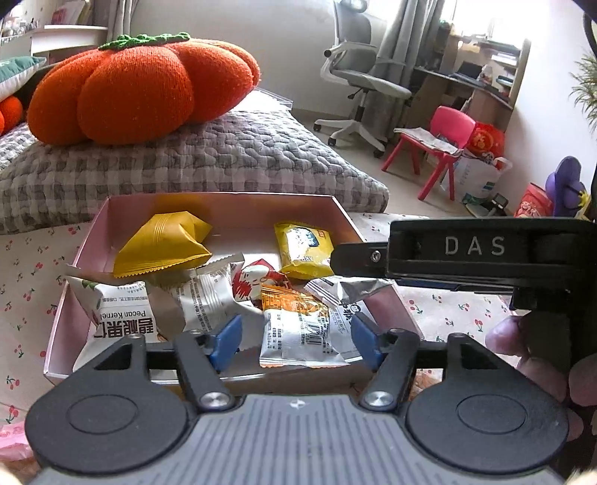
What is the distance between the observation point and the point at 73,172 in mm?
241

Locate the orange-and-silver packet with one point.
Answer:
(302, 328)

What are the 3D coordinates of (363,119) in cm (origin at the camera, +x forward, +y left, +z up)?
(178.5, -48.0, 96.1)

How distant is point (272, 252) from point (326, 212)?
0.078m

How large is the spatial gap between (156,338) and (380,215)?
337mm

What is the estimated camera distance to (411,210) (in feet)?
3.856

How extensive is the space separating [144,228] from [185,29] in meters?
2.019

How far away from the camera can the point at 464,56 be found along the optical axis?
1520 mm

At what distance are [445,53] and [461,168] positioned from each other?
4.269ft

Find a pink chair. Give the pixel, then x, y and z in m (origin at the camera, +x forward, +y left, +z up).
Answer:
[455,124], at (1.246, -0.892, 0.727)

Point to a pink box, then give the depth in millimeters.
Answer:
(347, 220), 279 millimeters

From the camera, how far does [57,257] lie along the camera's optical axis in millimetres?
211

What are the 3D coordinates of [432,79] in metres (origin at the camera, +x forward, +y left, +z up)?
(1.649, -1.054, 1.349)

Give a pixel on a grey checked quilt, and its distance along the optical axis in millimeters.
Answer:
(224, 164), 311 millimeters

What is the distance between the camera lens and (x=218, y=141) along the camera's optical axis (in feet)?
1.053

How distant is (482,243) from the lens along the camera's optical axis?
0.062m

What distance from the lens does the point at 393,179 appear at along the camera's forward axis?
141.8 cm

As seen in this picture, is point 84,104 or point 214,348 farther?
point 84,104

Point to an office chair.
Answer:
[362, 86]

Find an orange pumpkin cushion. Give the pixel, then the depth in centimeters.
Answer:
(142, 86), 21.7 centimeters

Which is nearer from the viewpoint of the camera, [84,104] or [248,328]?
[248,328]

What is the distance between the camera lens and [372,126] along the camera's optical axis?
6.076 ft

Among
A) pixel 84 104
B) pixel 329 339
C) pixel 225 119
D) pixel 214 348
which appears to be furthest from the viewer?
pixel 225 119
